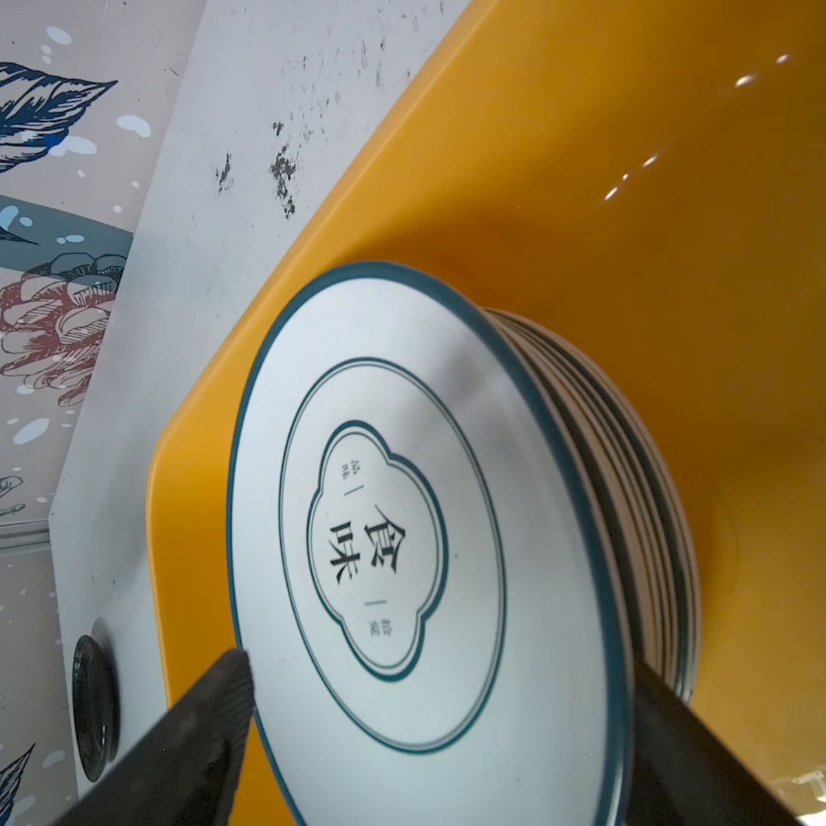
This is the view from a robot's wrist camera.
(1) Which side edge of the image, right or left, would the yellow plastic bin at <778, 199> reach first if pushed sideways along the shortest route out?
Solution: Right
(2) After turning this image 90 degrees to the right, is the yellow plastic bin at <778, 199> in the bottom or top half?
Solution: Bottom
